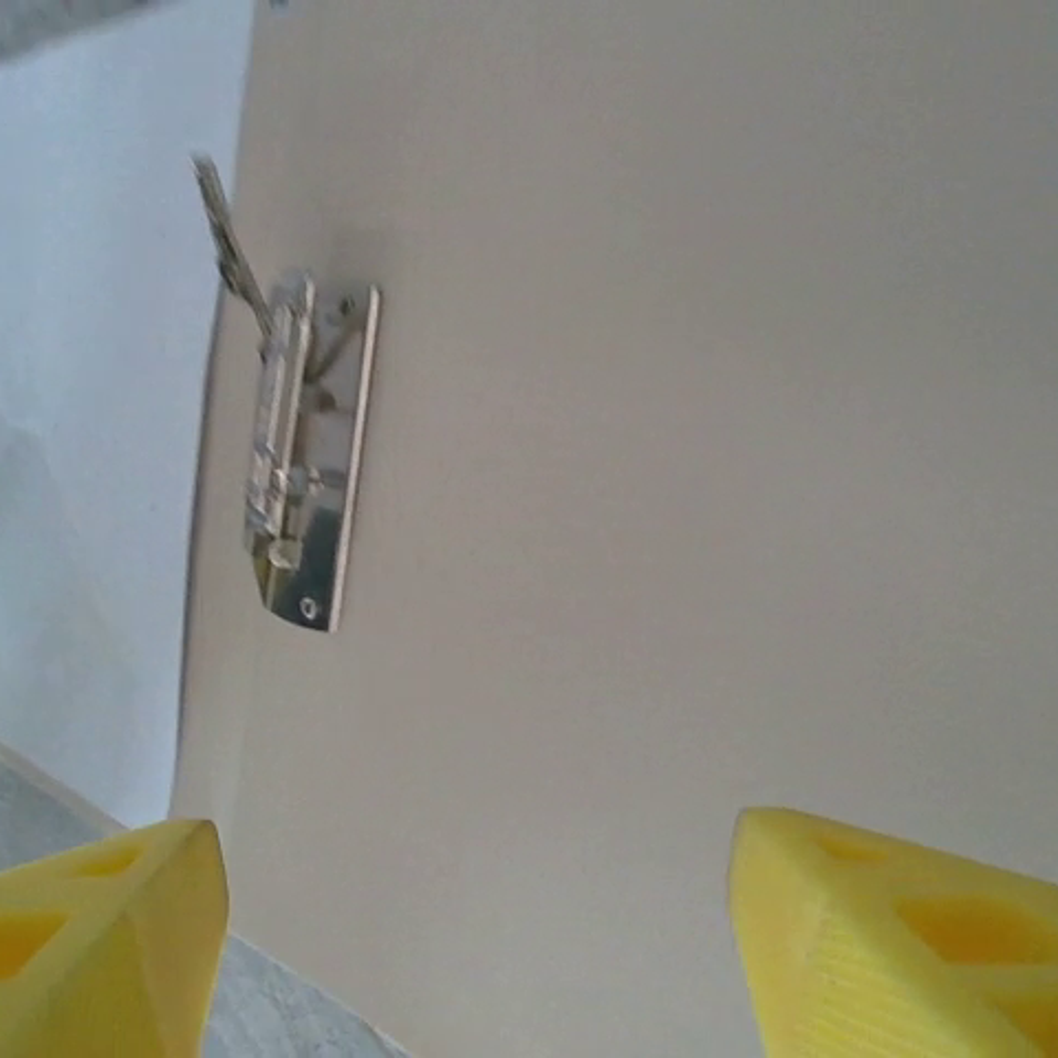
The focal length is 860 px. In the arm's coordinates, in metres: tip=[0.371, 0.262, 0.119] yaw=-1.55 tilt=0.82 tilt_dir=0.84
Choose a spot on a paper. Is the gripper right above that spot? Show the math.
Paper: at (84, 258)
Where the gripper would land: (784, 733)
Offset right in the image ≈ -0.266 m
Offset up in the image ≈ 0.167 m
Image right, in the arm's axes = (cos(yaw), sin(yaw)) = (cos(-1.55), sin(-1.55)) = (0.021, -1.000)
Image up, in the arm's axes = (-sin(yaw), cos(yaw)) = (1.000, 0.021)
Move = offset right × image right + offset up × image up = -0.266 × (0.021, -1.000) + 0.167 × (1.000, 0.021) = (0.161, 0.270) m
Target = tip + move = (0.371, 0.262) + (0.161, 0.270) = (0.532, 0.532) m
Distance to move = √(0.161² + 0.270²) = 0.314 m
Lined up (within 0.02 m)? 0.314 ≥ 0.02, so no
